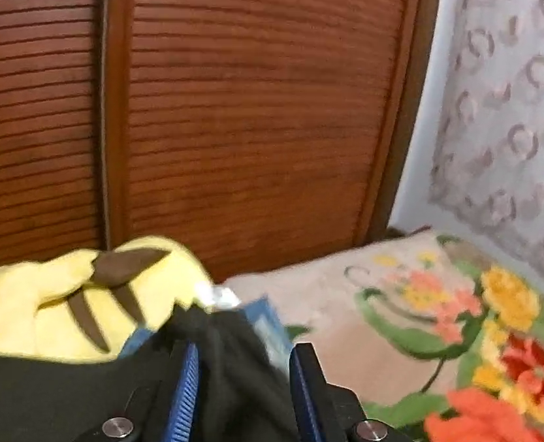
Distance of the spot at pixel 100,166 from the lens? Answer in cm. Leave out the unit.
65.7
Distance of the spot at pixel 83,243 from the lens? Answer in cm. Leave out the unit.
69.9
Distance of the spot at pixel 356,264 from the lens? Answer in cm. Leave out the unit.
93.5
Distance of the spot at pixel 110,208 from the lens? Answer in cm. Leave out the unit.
65.3
